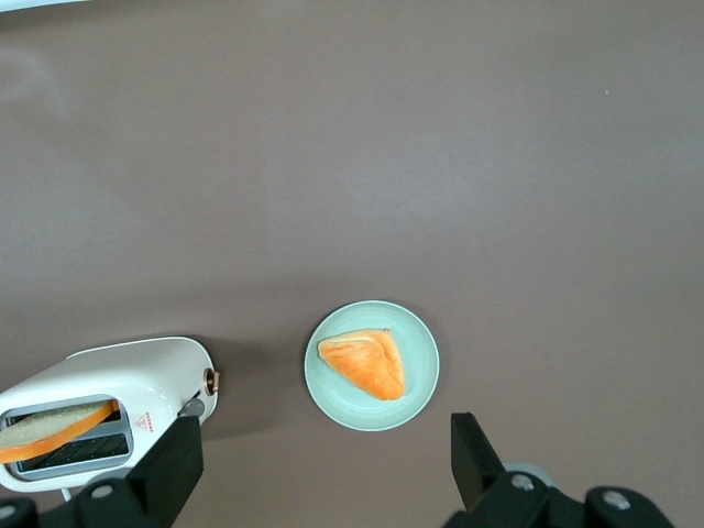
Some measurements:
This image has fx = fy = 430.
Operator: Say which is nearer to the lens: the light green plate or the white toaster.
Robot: the white toaster
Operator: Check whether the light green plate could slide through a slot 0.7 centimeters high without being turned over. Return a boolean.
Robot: false
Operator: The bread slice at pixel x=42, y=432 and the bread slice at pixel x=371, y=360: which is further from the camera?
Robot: the bread slice at pixel x=371, y=360
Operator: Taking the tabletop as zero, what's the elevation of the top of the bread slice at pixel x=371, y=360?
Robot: 4.7 centimeters
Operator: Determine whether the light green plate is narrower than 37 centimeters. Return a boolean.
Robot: true
